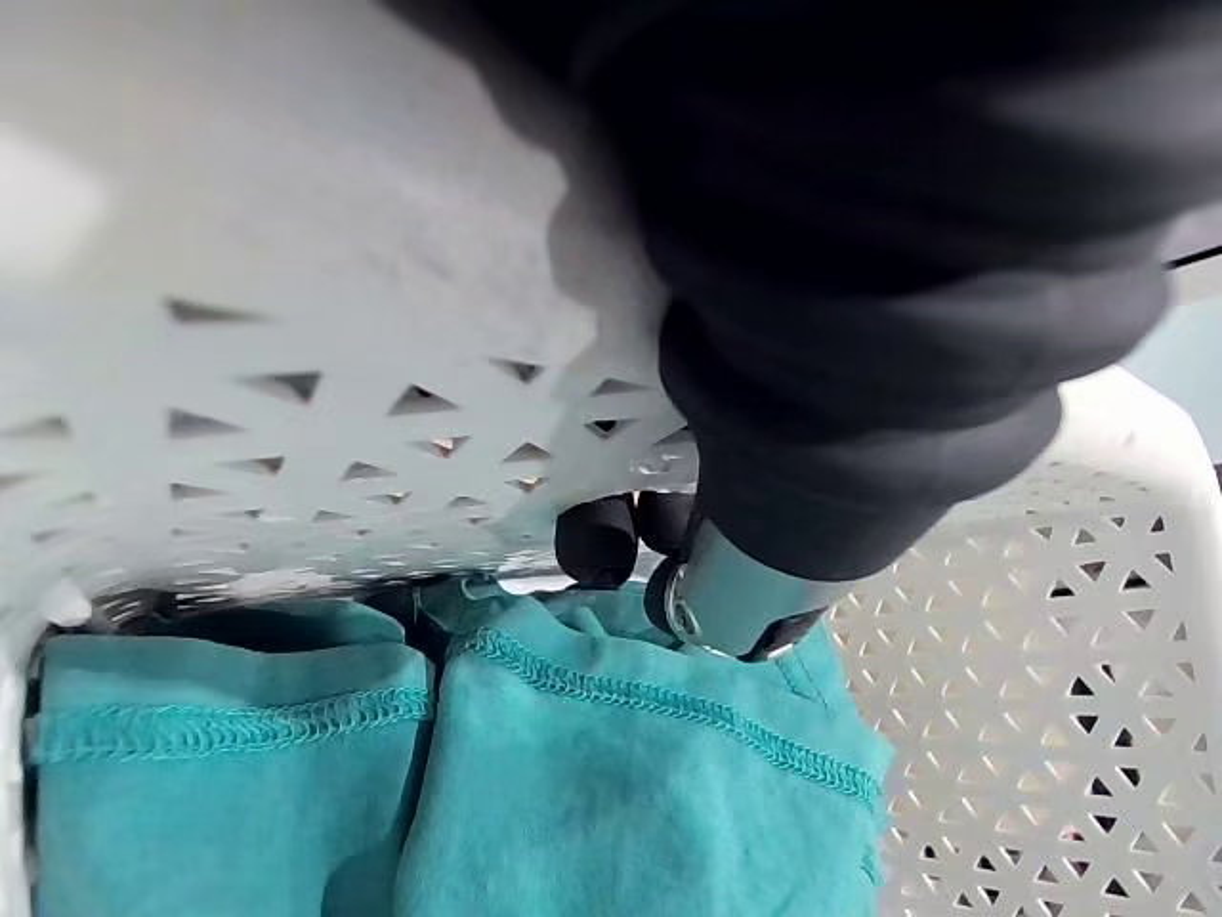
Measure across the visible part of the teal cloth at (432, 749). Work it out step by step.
Physical span ≈ 21.3 cm
Edge pixels: (33, 749), (886, 749)
Span in pixels = 886 - 33 = 853 px
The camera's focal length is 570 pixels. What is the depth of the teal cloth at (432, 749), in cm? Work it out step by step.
Depth = focal length × physical span / span in pixels = 570 × 21.3 / 853 = 14.2 cm
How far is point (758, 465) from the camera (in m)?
0.073
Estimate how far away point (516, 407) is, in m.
0.081
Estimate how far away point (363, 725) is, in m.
0.130
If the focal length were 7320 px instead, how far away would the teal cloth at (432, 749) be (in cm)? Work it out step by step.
Depth = focal length × physical span / span in pixels = 7320 × 21.3 / 853 = 182.8 cm
